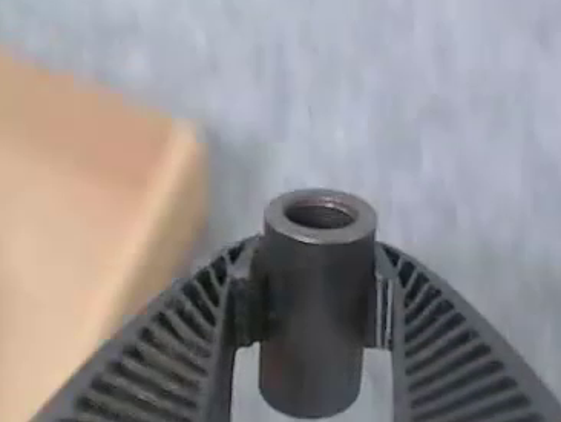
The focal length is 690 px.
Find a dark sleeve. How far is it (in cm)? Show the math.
Position in the image: (318, 303)
Edge pixels: (309, 418), (313, 189)
Apparent size = √((313 - 309)² + (418 - 189)²) = 229 px
Physical size ≈ 3.8 cm
Distance = focal length · physical size / apparent size = 690 · 3.8 / 229 = 11.4 cm
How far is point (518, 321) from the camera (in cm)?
21.0
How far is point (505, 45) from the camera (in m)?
0.275
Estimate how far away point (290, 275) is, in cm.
10.7
